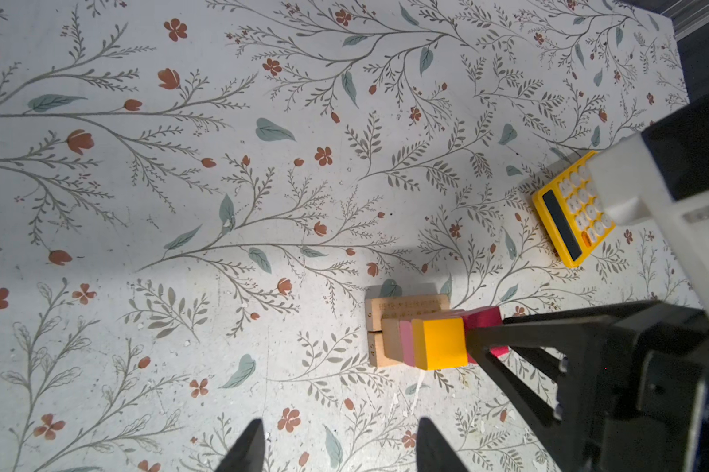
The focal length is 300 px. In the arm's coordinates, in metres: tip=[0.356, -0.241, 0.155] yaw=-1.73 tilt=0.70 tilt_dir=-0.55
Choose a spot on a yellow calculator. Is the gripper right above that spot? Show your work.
Yellow calculator: at (567, 216)
Spot straight below the gripper: (279, 371)
Error right in the picture ≈ 0.301 m
Error up in the picture ≈ 0.139 m
Picture right, in the arm's axes = (cos(yaw), sin(yaw)) = (cos(-1.73), sin(-1.73)) = (-0.159, -0.987)
Picture up, in the arm's axes = (-sin(yaw), cos(yaw)) = (0.987, -0.159)
Move = error right * picture right + error up * picture up = 0.301 * (-0.159, -0.987) + 0.139 * (0.987, -0.159) = (0.089, -0.319) m
New position = tip + move = (0.356, -0.241) + (0.089, -0.319) = (0.445, -0.560) m
Distance to move = sqrt(0.089^2 + (-0.319)^2) = 0.331 m
Lined up (within 0.02 m)? 0.331 >= 0.02, so no
